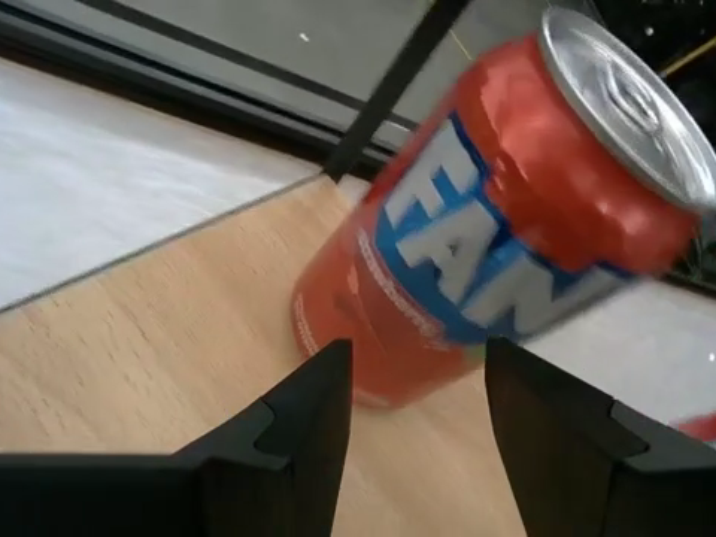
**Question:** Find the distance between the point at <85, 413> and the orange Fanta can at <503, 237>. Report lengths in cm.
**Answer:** around 11.3cm

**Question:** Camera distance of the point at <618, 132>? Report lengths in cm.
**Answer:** around 9.4cm

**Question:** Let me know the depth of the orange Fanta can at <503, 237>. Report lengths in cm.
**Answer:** around 9.8cm

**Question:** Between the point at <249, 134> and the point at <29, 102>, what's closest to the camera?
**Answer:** the point at <29, 102>

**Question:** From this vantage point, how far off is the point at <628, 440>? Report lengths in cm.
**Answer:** around 6.0cm

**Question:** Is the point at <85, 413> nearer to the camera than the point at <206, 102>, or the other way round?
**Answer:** the point at <85, 413>

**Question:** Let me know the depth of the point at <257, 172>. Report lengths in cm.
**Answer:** around 26.4cm

